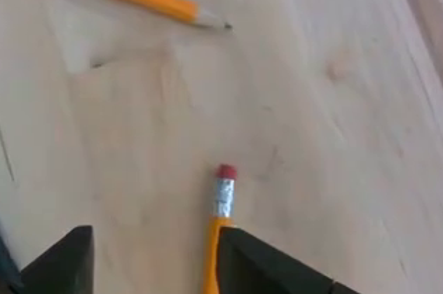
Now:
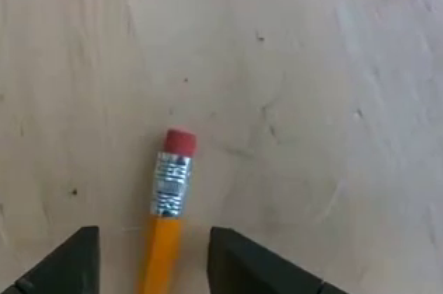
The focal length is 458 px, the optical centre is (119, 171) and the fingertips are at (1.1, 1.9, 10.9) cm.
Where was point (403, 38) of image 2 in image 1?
[351, 104]
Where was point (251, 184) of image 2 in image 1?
[271, 195]
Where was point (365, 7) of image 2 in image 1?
[327, 88]
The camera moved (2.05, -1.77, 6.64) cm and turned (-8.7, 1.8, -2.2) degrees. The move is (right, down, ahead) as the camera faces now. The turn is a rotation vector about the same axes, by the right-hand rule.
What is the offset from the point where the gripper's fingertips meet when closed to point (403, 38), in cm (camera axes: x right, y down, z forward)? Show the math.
Match in image 1: (351, 104)
Lens distortion: small
Corrected for the turn = (351, 104) rotated by (8.7, -1.8, 2.2) degrees = (344, 41)
Shift in x = 344 - 403 = -59 px
Pixels from centre = 344 - 119 = 225 px
Depth = (focal length * move right - pixels from centre * move ahead) / shift = (458 * 2.05 - 225 * 6.64) / (-59) = (938.9 - 1494) / (-59) = -555.1 / (-59) = 9.4 cm
Right of the camera = (x - centre x) * depth / focal length = (403 - 119) * 9.4 / 458 = 5.8 cm
Down from the camera = (y - centre y) * depth / focal length = (38 - 171) * 9.4 / 458 = -2.7 cm
Offset = (right, down, depth) - fingertips = (5.8, -2.7, 9.4) - (1.1, 1.9, 10.9) = (4.7, -4.6, -1.5) cm
Between the fingers? no
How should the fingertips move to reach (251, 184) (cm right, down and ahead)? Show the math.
Match in image 1: (271, 195)
Lens distortion: small
Corrected for the turn = (271, 195) rotated by (8.7, -1.8, 2.2) degrees = (256, 131)
Shift in y = 131 - 184 = -53 px
Pixels from centre = 131 - 171 = -40 px
Depth = (focal length * move down - pixels from centre * move ahead) / shift = (458 * (-1.77) - (-40) * 6.64) / (-53) = (-810.66 - (-265.6)) / (-53) = -545.06 / (-53) = 10.3 cm
Right of the camera = (x - centre x) * depth / focal length = (251 - 119) * 10.3 / 458 = 3.0 cm
Down from the camera = (y - centre y) * depth / focal length = (184 - 171) * 10.3 / 458 = 0.3 cm
Offset = (right, down, depth) - fingertips = (3.0, 0.3, 10.3) - (1.1, 1.9, 10.9) = (1.9, -1.6, -0.6) cm
Between the fingers? maybe
